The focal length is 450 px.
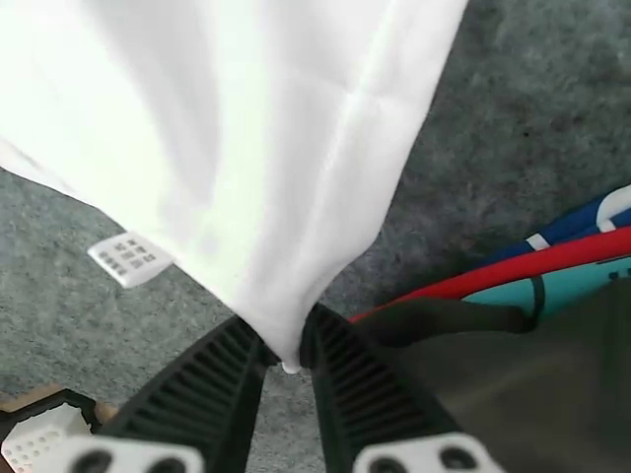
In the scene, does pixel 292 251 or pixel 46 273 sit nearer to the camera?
pixel 292 251

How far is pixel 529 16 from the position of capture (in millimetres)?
132

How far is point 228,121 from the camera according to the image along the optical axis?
13.5 cm

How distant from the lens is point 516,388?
114mm

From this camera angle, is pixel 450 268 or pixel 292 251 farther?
pixel 450 268

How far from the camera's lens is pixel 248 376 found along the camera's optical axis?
9.9 cm

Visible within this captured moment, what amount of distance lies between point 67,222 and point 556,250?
0.191 meters

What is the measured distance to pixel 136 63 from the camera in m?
0.135

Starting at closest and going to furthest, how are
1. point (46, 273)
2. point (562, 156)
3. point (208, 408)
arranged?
point (208, 408) → point (562, 156) → point (46, 273)

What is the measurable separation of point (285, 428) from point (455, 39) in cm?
20.9

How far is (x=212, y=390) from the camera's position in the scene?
92mm

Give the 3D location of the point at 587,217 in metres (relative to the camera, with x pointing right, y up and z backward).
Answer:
(0.096, 0.005, -0.156)

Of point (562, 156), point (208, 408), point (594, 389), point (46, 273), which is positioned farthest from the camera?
point (46, 273)

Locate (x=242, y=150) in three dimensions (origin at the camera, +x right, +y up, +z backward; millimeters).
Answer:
(-21, 25, -136)

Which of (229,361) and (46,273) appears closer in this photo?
(229,361)

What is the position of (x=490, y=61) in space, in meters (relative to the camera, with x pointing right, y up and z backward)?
(0.055, 0.053, -0.139)

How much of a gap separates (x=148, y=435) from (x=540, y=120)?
0.144 m

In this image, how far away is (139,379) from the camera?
9.51 inches

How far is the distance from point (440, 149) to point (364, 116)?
39 millimetres

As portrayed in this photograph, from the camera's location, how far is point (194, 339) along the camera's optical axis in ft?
0.720

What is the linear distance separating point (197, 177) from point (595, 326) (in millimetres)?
124

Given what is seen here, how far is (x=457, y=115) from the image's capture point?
14.9 cm

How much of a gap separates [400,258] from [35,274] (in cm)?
16.7
